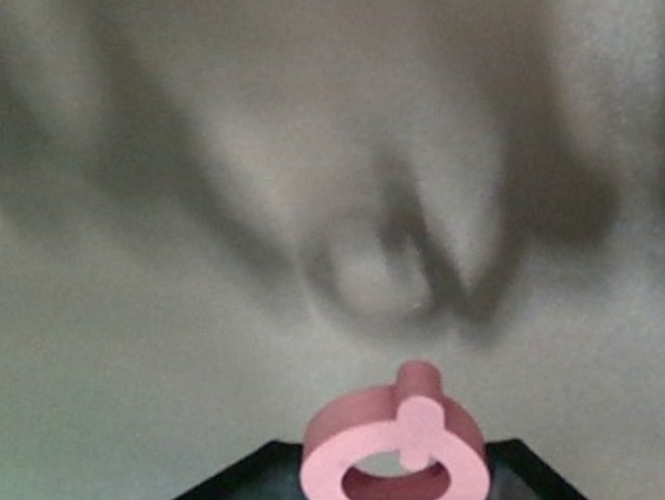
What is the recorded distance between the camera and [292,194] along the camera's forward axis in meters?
0.15

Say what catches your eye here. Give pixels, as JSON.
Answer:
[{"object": "small pink letter", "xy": [397, 457]}]

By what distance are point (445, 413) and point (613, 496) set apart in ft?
0.29

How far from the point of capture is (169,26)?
0.450 ft

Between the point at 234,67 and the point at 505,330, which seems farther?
the point at 505,330

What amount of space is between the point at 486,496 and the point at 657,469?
0.214ft

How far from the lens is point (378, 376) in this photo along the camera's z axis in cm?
18.4

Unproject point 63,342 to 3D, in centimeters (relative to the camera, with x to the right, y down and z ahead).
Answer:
(-6.1, 2.1, 19.9)

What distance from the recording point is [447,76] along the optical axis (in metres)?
0.13

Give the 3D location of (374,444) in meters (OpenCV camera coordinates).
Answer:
(0.007, 0.032, 0.136)

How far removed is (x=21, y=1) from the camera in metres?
0.14

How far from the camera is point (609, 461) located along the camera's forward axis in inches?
7.38

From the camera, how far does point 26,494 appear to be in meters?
0.25

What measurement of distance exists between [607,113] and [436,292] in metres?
0.05

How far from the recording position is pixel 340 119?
0.14m

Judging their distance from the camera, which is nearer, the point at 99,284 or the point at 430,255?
the point at 430,255

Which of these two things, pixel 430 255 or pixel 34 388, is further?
pixel 34 388

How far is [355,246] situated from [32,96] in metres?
0.07
